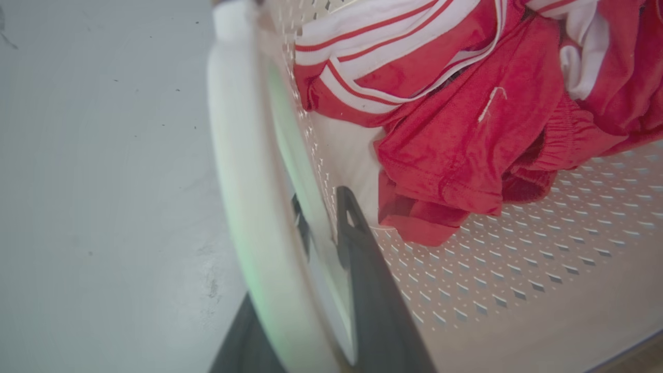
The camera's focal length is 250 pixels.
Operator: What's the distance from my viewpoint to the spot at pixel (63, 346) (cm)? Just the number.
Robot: 23.2
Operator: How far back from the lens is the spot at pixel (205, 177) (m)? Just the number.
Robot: 0.213
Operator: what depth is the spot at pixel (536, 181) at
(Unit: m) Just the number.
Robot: 0.205
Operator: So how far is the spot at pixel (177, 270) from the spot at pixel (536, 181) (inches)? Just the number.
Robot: 12.6
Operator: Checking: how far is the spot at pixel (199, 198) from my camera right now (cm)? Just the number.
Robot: 21.6
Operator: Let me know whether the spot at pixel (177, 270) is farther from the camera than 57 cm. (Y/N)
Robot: N
